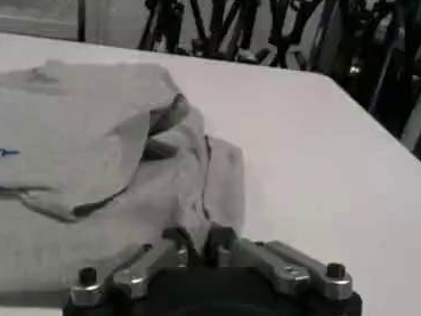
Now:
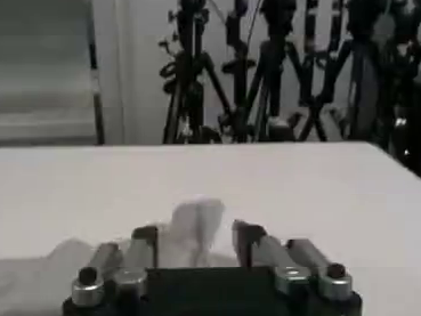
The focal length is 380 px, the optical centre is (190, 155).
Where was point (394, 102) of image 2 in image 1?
[353, 52]
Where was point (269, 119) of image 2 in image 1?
[239, 50]
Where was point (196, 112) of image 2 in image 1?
[173, 32]
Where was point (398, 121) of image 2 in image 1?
[352, 69]
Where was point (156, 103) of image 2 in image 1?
[131, 20]
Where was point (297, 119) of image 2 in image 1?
[264, 55]
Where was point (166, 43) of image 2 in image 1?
out of view
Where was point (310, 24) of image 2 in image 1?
out of view
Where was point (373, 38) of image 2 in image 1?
out of view
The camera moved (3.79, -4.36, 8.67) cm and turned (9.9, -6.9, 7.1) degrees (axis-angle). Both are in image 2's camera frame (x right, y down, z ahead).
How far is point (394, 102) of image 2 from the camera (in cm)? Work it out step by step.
In image 1: (353, 52)
Lens distortion: small
Without the rotation = (353, 52) rotated by (-9.9, 6.9, -7.1) degrees = (392, 94)
Shift in y = 94 - 102 = -8 px, too small to triangulate
Depth: about 110.8 cm
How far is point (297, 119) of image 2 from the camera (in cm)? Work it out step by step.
In image 1: (264, 55)
Lens distortion: small
Without the rotation = (264, 55) rotated by (-9.9, 6.9, -7.1) degrees = (301, 110)
Shift in y = 110 - 119 = -9 px, too small to triangulate
Depth: about 127.1 cm
